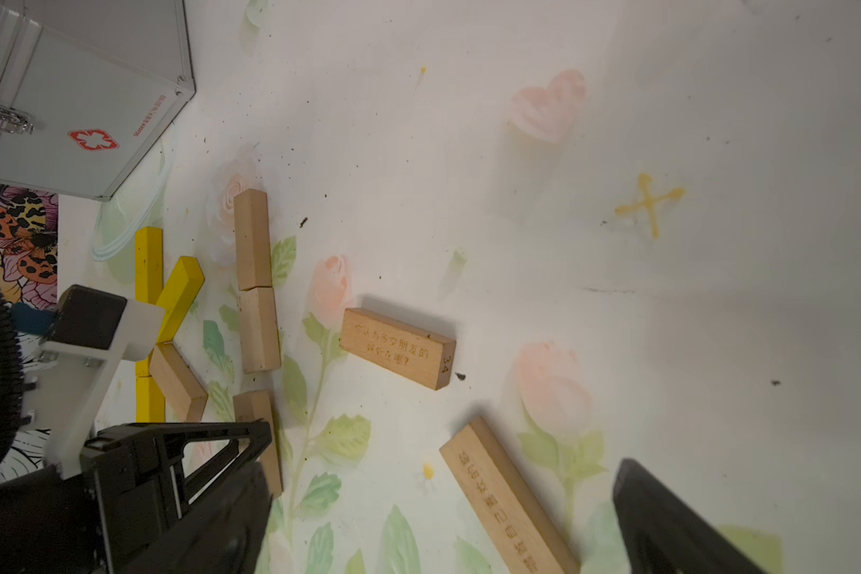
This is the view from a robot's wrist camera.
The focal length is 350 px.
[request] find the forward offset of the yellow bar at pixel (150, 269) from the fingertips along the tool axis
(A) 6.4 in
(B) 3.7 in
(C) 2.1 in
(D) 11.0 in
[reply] (D)
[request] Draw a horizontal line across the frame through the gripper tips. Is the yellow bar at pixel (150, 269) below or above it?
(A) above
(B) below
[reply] (A)
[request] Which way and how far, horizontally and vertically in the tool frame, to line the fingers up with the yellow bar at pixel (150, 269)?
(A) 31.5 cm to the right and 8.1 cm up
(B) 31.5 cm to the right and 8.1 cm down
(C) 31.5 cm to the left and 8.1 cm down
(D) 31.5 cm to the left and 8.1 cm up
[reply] (C)
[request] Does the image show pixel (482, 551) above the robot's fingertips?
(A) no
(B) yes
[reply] (A)
